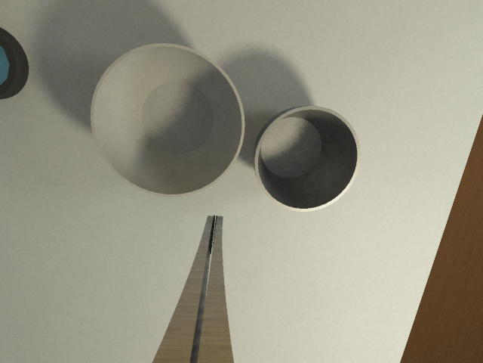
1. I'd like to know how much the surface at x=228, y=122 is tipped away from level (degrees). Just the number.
62
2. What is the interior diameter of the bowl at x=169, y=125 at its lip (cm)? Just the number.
16
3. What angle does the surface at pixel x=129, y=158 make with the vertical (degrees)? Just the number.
19
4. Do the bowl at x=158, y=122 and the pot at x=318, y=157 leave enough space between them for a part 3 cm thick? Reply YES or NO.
NO
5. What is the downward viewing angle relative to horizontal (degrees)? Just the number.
72
